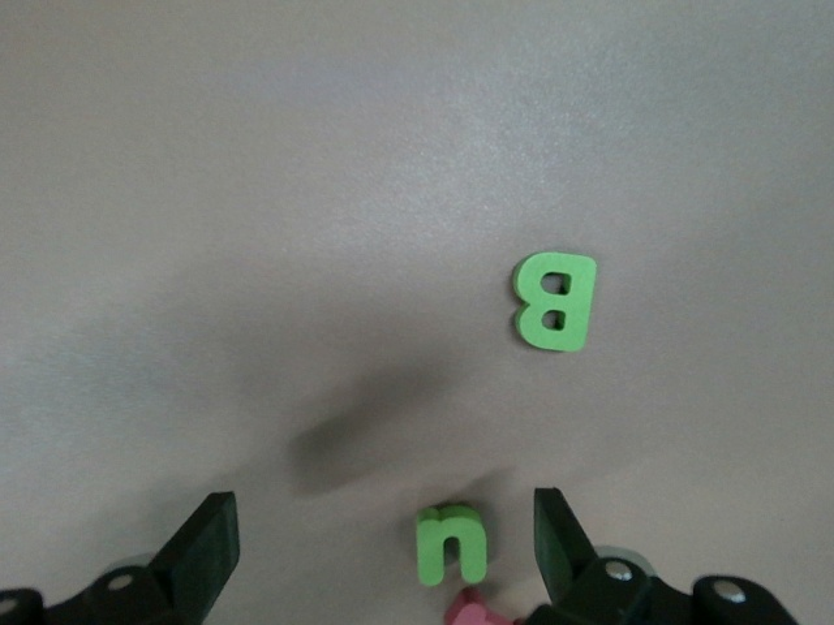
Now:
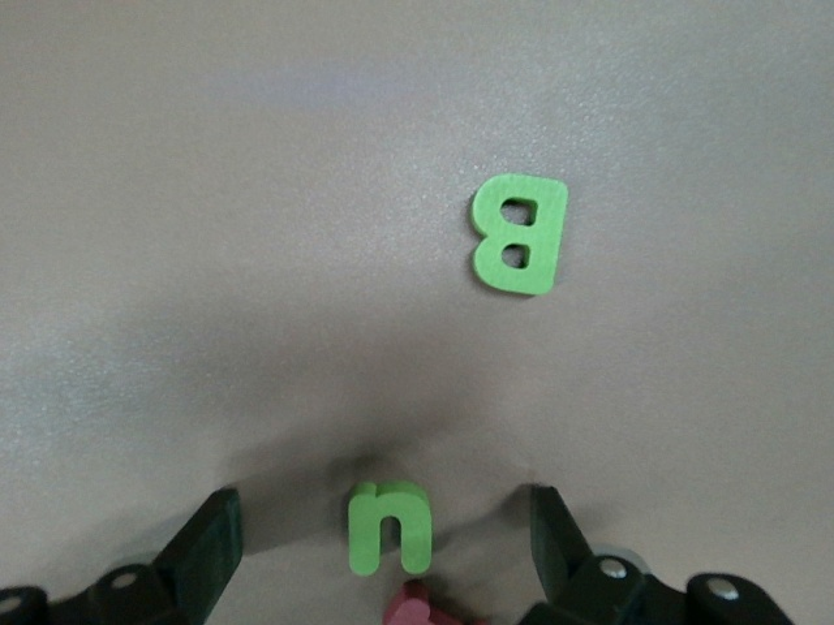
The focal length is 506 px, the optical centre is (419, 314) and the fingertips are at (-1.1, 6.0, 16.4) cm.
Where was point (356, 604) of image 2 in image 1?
[423, 609]
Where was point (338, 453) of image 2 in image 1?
[404, 484]
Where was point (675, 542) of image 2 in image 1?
[688, 549]
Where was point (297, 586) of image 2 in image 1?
[374, 595]
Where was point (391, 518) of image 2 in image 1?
[453, 539]
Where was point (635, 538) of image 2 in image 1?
[648, 546]
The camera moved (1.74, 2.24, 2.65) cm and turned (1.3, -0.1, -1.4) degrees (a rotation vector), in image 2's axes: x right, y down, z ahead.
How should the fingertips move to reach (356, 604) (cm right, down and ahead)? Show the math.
Same point in image 1: (423, 609)
Lens distortion: small
With the camera's turn undone = (423, 609) rotated by (-1.3, 0.1, 1.4) degrees = (416, 625)
Shift in x = 416 - 356 = 60 px
Pixels from centre = 416 - 419 = -3 px
Depth = (focal length * move right - pixels from centre * move ahead) / shift = (506 * 1.74 - (-3) * 2.65) / 60 = (880.44 - (-7.95)) / 60 = 888.39 / 60 = 14.8 cm
Right of the camera = (x - centre x) * depth / focal length = (356 - 419) * 14.8 / 506 = -1.8 cm
Down from the camera = (y - centre y) * depth / focal length = (604 - 314) * 14.8 / 506 = 8.5 cm
From the fingertips = (right, down, depth) - fingertips = (-1.8, 8.5, 14.8) - (-1.1, 6.0, 16.4) = (-0.7, 2.5, -1.6) cm
Between the fingers? no
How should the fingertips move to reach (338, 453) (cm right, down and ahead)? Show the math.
Same point in image 1: (404, 484)
Lens distortion: small
With the camera's turn undone = (404, 484) rotated by (-1.3, 0.1, 1.4) degrees = (400, 496)
Shift in x = 400 - 338 = 62 px
Pixels from centre = 400 - 419 = -19 px
Depth = (focal length * move right - pixels from centre * move ahead) / shift = (506 * 1.74 - (-19) * 2.65) / 62 = (880.44 - (-50.35)) / 62 = 930.79 / 62 = 15.0 cm
Right of the camera = (x - centre x) * depth / focal length = (338 - 419) * 15.0 / 506 = -2.4 cm
Down from the camera = (y - centre y) * depth / focal length = (453 - 314) * 15.0 / 506 = 4.1 cm
From the fingertips = (right, down, depth) - fingertips = (-2.4, 4.1, 15.0) - (-1.1, 6.0, 16.4) = (-1.3, -1.9, -1.4) cm
Between the fingers? no
